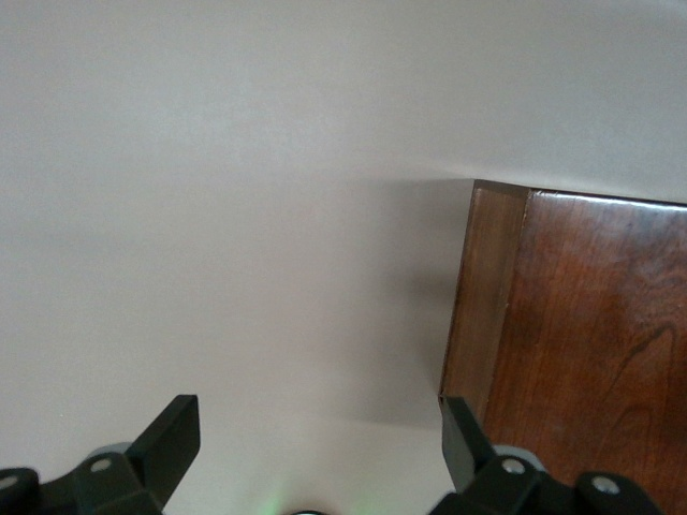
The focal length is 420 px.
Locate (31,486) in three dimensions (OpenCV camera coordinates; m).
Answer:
(-0.079, 0.056, 0.104)

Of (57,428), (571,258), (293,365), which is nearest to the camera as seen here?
(571,258)

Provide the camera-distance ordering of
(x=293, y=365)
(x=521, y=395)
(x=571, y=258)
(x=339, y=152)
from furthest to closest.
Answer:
(x=293, y=365)
(x=339, y=152)
(x=521, y=395)
(x=571, y=258)

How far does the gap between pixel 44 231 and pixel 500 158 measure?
0.690 metres

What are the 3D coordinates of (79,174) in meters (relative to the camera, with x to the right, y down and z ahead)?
(-0.398, -0.131, 0.614)

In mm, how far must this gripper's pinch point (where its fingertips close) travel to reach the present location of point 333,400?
536

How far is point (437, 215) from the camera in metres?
0.597

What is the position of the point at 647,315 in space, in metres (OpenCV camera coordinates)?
(0.291, 0.052, 0.399)

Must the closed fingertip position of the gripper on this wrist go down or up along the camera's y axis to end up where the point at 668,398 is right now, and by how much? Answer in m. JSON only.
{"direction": "down", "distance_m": 0.076}

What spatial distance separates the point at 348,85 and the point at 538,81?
25.3cm

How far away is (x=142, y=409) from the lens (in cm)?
70.0

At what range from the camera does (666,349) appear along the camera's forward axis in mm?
406

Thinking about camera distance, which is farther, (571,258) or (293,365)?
(293,365)

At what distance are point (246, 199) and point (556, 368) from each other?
0.453 m

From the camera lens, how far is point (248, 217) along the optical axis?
0.615 m

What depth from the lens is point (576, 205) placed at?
37.9 centimetres

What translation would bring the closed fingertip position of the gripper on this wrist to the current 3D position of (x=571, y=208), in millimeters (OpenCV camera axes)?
(217, -111, 216)

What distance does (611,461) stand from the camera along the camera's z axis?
17.19 inches

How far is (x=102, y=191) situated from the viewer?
2.029 feet

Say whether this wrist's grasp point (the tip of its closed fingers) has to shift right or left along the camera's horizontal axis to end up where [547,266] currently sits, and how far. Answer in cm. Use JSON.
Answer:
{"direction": "right", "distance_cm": 20.1}

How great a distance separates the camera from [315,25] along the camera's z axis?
1.805 ft

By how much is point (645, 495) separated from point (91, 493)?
0.129 meters

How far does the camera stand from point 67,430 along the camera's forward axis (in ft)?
2.356

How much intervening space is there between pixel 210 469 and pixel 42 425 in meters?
0.304

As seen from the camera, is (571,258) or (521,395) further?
(521,395)

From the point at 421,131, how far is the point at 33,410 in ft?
2.591

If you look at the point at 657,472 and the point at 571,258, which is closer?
the point at 571,258
